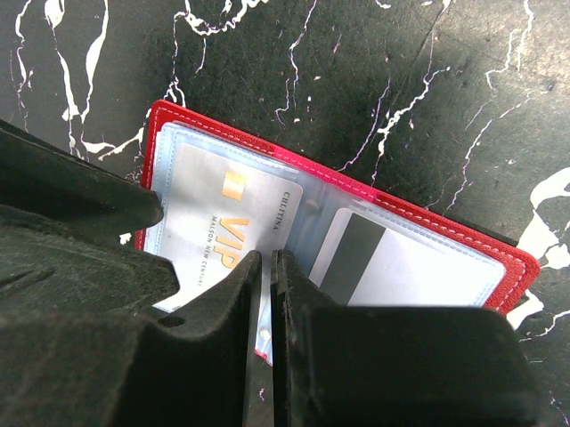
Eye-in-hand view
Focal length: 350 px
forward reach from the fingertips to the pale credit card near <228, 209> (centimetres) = 1.6
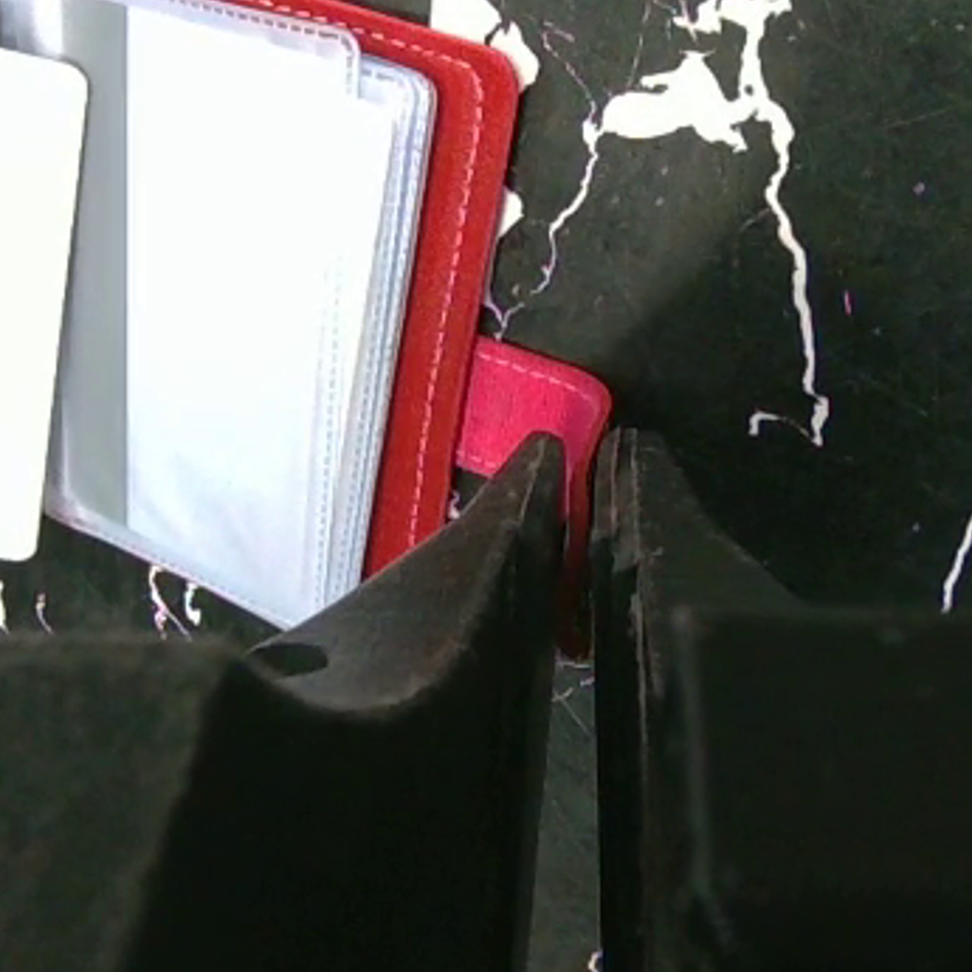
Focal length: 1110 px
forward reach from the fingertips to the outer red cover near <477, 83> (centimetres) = 3.4
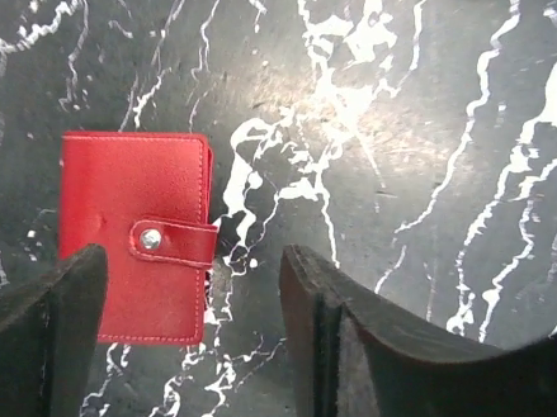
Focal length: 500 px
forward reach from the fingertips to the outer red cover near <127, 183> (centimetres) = 7.8
